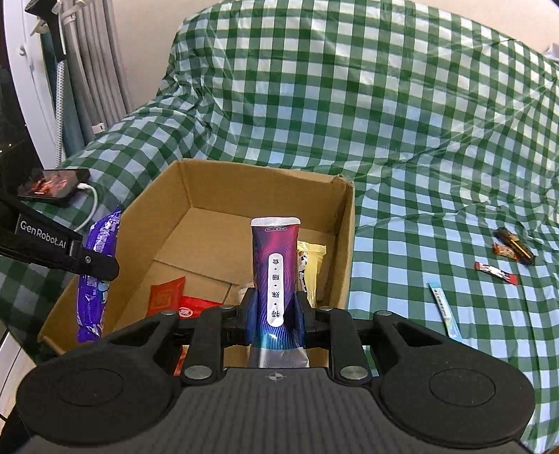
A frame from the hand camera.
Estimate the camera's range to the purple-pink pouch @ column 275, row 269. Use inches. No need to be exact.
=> 5 inches
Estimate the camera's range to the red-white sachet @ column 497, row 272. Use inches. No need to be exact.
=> 14 inches
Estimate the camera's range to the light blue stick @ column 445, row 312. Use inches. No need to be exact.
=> 13 inches
